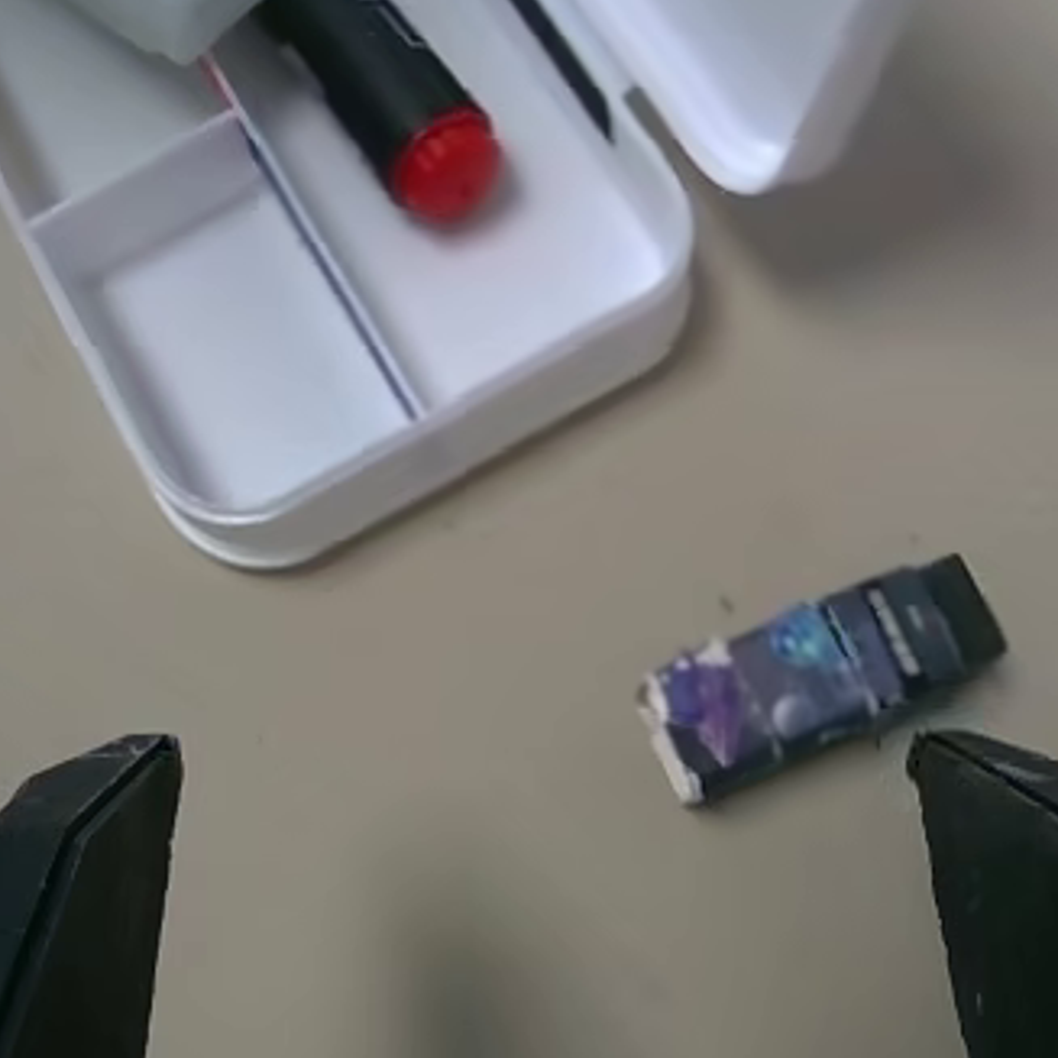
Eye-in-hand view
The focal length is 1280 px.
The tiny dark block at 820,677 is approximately 0.7 inches in width.
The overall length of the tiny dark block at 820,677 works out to 1.8 inches.
